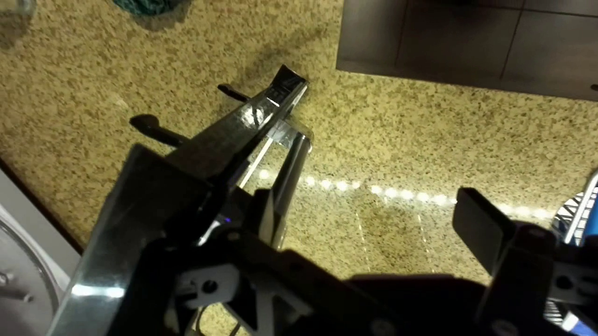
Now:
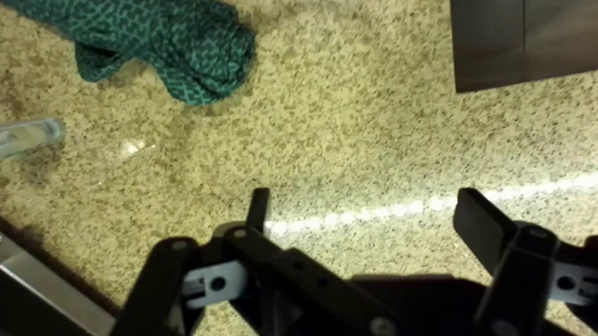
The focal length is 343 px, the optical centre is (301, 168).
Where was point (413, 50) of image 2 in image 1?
[310, 25]
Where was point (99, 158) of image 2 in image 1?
[56, 37]
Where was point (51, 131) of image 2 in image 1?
[22, 3]
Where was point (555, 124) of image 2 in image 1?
[402, 115]
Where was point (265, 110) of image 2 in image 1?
[191, 38]
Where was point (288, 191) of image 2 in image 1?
[196, 108]
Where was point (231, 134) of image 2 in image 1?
[162, 50]
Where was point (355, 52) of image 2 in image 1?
[267, 13]
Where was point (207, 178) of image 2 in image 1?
[137, 78]
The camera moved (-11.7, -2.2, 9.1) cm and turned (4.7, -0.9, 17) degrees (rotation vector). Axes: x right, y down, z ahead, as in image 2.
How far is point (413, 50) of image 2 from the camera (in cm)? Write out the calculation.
In image 1: (310, 25)
Lens distortion: small
Without the rotation = (310, 25) rotated by (-4.7, 0.9, -17) degrees = (278, 59)
Shift in x = 278 - 413 = -135 px
Pixels from centre = 278 - 301 = -23 px
Depth = (focal length × move right - pixels from centre × move ahead) / shift = (343 × (-11.7) - (-23) × 9.1) / (-135) = (-4013.1 - (-209.3)) / (-135) = -3803.8 / (-135) = 28.2 cm
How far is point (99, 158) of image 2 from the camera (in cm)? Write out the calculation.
In image 1: (56, 37)
Lens distortion: small
Without the rotation = (56, 37) rotated by (-4.7, 0.9, -17) degrees = (46, 143)
Shift in x = 46 - 99 = -53 px
Pixels from centre = 46 - 301 = -255 px
Depth = (focal length × move right - pixels from centre × move ahead) / shift = (343 × (-11.7) - (-255) × 9.1) / (-53) = (-4013.1 - (-2320.5)) / (-53) = -1692.6 / (-53) = 31.9 cm
